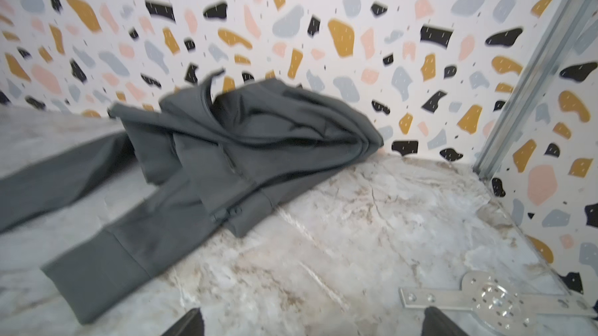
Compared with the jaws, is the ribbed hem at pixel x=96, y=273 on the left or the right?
Left.
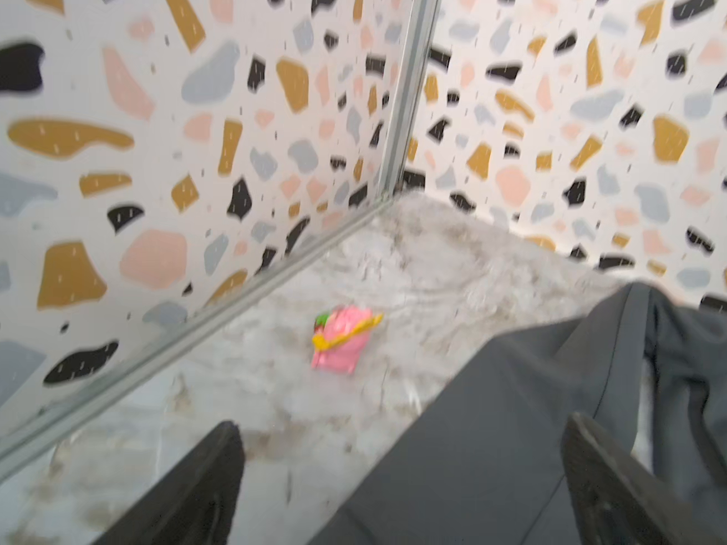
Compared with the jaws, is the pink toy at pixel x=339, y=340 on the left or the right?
Left.
